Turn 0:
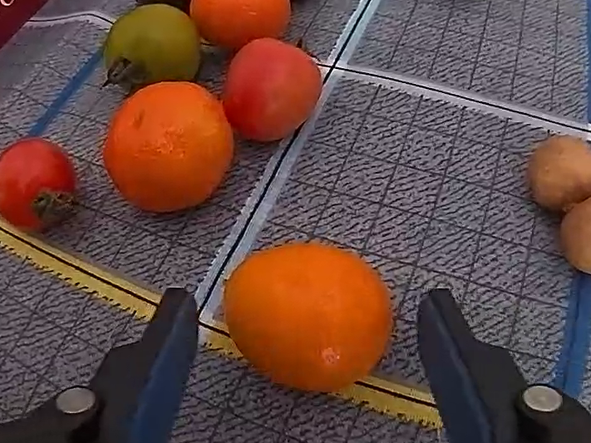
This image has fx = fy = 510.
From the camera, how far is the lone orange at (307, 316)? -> Looks like 10.7 centimetres.
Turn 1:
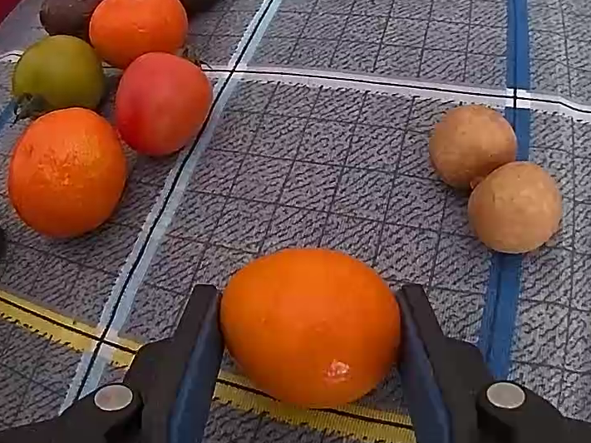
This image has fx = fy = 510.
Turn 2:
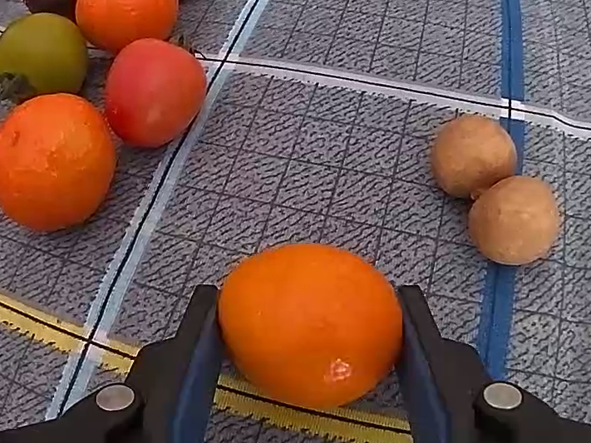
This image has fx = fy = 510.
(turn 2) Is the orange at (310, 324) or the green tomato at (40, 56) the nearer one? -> The orange.
